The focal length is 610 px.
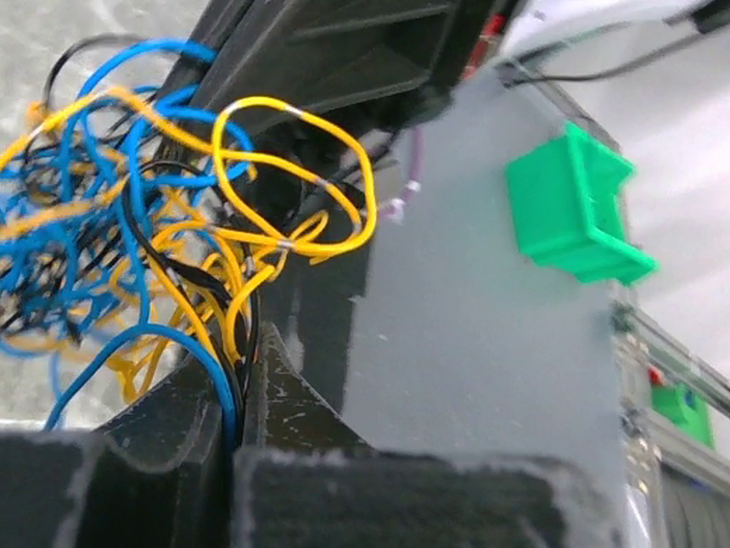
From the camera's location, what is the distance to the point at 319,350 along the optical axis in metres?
0.404

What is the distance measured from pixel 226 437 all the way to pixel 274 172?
0.337 m

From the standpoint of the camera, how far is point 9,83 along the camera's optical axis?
303 millimetres

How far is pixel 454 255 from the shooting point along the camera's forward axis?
55.0 cm

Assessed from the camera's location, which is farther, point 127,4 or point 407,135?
point 407,135

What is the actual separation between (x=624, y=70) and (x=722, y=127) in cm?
26.0

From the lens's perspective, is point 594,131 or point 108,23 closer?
point 108,23

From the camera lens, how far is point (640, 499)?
66.2 centimetres

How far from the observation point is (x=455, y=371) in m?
0.504

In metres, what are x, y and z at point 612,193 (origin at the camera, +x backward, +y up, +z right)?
(-0.712, 0.090, 0.269)

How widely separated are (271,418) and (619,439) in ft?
2.175

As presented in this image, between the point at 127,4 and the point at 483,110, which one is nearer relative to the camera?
the point at 127,4

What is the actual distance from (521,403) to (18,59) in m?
0.472

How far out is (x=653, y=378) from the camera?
0.782 m

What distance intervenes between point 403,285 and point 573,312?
10.51 inches

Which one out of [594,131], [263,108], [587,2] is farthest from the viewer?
[594,131]

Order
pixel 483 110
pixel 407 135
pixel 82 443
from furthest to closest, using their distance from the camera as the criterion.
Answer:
pixel 483 110, pixel 407 135, pixel 82 443

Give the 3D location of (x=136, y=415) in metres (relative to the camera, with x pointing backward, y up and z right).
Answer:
(-0.084, -0.020, -0.033)

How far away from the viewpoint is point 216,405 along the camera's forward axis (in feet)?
0.294

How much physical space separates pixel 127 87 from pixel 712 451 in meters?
0.771

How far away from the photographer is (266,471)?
0.108 ft

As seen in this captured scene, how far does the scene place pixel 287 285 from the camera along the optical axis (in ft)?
1.316

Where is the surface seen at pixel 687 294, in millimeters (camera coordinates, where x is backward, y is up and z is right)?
(-1530, -46, 739)
